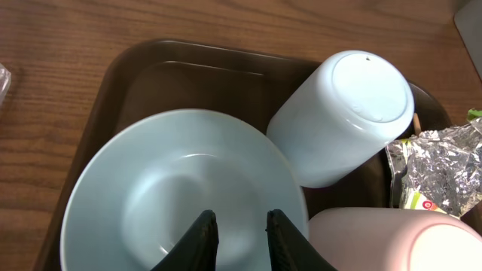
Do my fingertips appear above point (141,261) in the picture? Yep
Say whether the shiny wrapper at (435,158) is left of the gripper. Nope
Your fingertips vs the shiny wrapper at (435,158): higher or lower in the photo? Lower
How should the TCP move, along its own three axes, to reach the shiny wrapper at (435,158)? 15.1 cm to the right / 2.6 cm down / 9.1 cm forward
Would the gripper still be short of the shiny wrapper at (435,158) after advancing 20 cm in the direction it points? Nope
